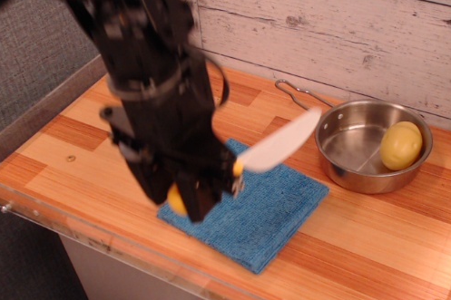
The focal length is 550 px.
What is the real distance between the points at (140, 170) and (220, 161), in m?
0.070
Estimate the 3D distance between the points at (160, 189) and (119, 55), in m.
0.120
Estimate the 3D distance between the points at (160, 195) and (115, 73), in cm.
11.1
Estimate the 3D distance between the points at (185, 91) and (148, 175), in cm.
7.4
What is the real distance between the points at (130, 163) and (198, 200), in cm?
5.4
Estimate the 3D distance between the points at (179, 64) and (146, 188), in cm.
10.4
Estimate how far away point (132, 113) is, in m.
0.313
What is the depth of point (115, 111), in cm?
35.0
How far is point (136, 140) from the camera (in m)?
0.348
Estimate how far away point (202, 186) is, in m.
0.333
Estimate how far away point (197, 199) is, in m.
0.336
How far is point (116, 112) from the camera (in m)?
0.349
